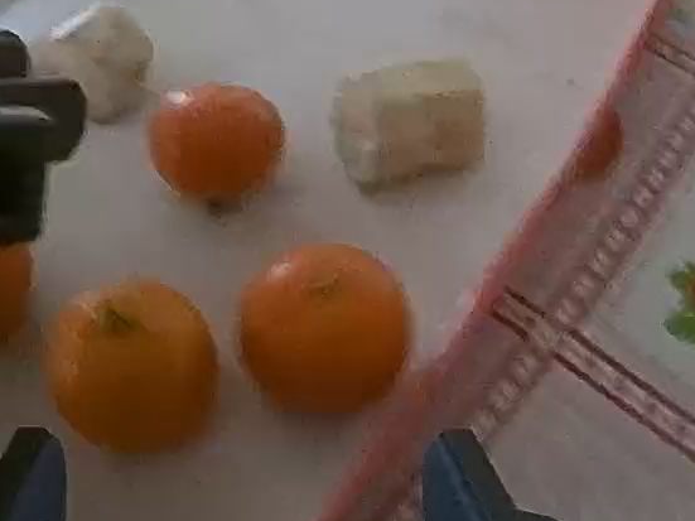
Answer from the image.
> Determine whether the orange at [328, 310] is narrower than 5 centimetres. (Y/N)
Y.
